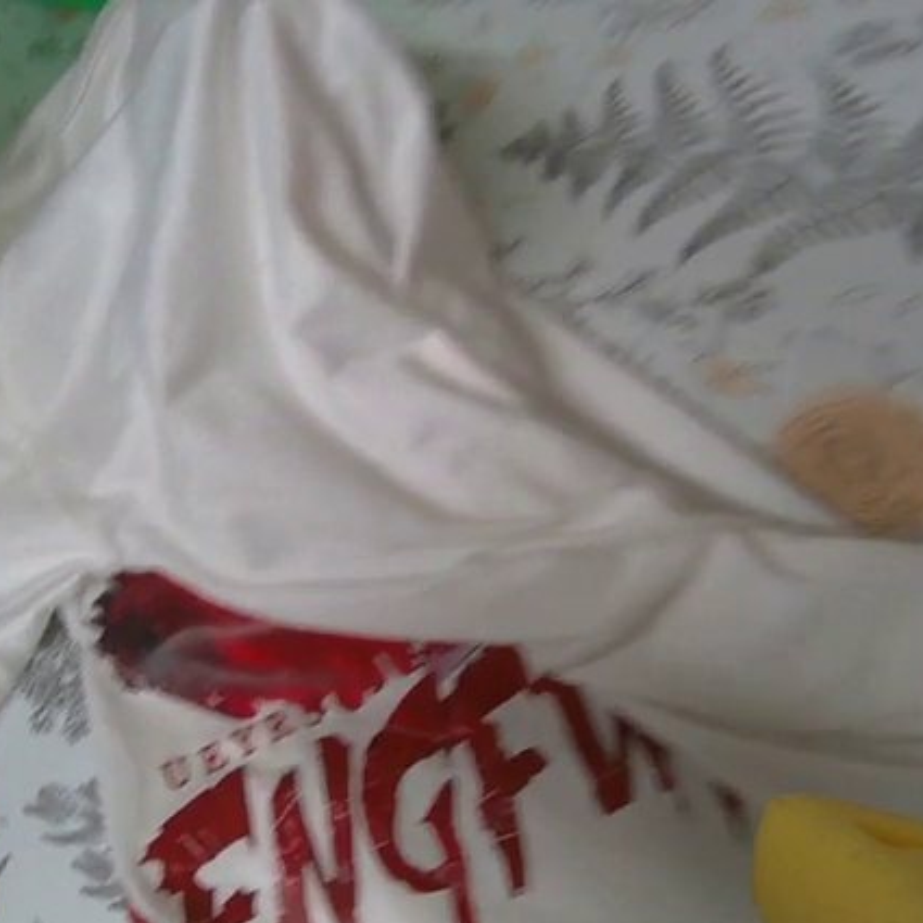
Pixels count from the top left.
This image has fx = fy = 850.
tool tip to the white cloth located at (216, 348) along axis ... 156 mm
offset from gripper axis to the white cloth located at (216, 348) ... left 39 mm, up 17 mm
